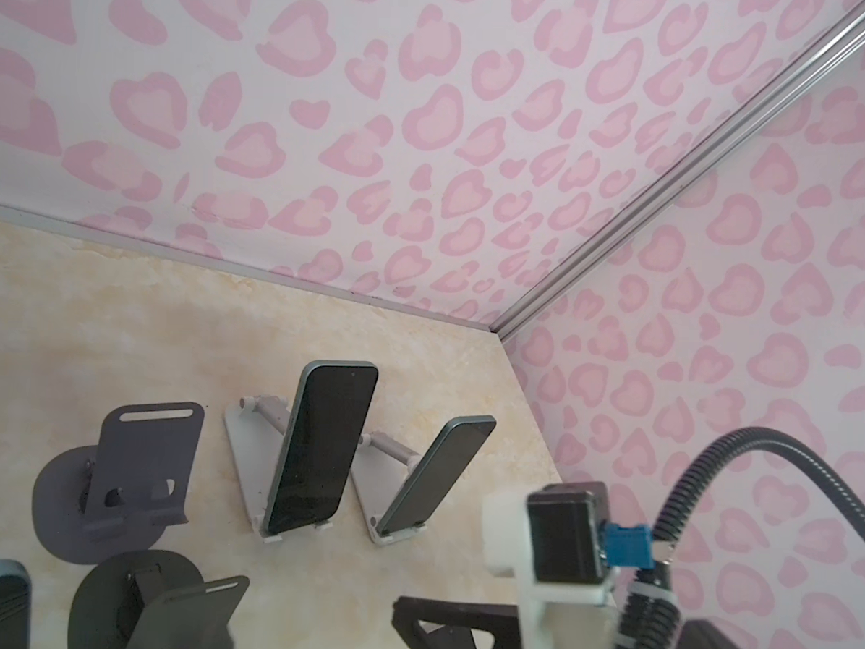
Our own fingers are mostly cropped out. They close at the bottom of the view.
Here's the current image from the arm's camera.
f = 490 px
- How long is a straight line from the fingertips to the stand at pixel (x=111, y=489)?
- Estimated at 31 centimetres.
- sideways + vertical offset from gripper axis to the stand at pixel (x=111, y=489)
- Move the gripper 22 centimetres to the left and 12 centimetres down.
